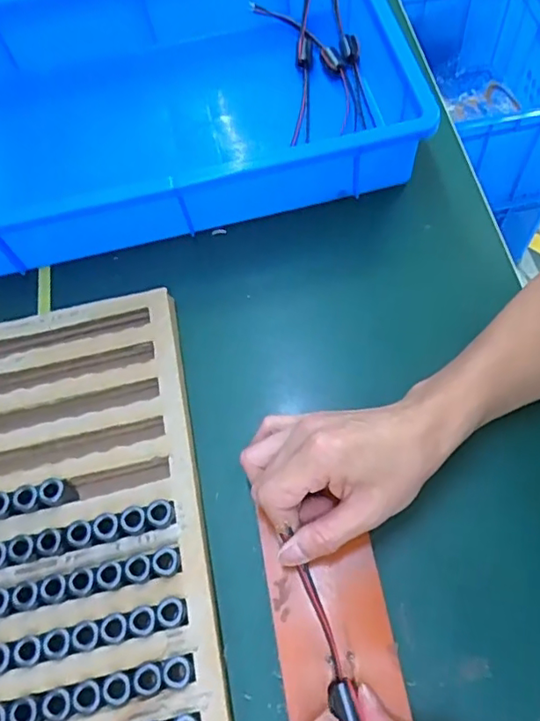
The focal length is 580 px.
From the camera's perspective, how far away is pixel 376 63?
0.489m

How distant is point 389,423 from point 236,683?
7.49 inches

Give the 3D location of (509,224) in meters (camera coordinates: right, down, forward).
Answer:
(0.478, -0.271, 1.118)

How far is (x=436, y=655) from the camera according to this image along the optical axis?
14.04 inches

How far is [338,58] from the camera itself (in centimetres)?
54.5

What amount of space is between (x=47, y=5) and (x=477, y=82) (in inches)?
33.53

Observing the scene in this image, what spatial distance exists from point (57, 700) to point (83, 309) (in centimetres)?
26.7

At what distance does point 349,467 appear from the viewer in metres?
0.339

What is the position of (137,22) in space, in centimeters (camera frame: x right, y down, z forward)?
(-12.7, -32.7, 56.8)

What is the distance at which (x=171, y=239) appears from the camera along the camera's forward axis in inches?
19.62

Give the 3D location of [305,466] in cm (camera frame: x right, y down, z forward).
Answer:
(2.2, 6.3, 34.1)

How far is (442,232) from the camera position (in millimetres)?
495

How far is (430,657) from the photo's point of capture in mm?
356

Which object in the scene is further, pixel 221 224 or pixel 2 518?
pixel 221 224

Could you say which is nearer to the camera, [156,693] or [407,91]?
[156,693]

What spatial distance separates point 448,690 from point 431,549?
0.271 ft

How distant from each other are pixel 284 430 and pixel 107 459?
12.5 cm

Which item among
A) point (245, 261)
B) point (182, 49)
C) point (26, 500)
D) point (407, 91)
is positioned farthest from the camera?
point (182, 49)

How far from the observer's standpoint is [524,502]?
0.379 meters

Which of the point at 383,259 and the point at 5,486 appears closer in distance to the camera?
the point at 5,486

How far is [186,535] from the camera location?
38.4cm

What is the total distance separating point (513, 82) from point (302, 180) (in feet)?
2.644

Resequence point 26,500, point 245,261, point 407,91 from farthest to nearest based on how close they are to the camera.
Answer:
point 245,261
point 407,91
point 26,500
